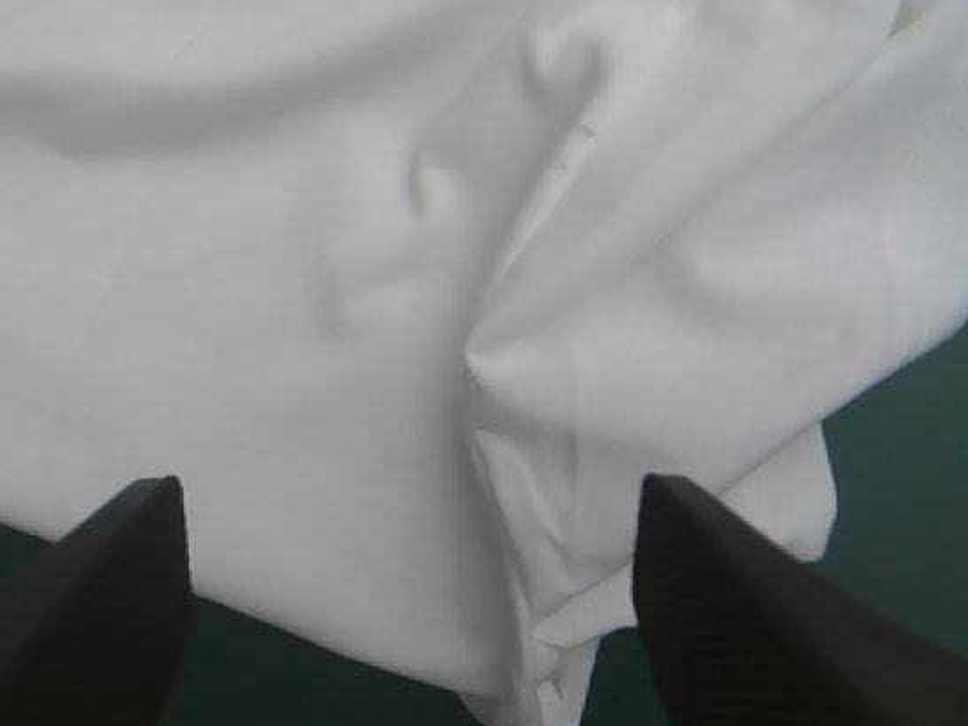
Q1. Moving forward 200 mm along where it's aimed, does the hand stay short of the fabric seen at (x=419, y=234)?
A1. no

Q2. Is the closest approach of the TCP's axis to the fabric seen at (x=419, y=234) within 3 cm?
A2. yes

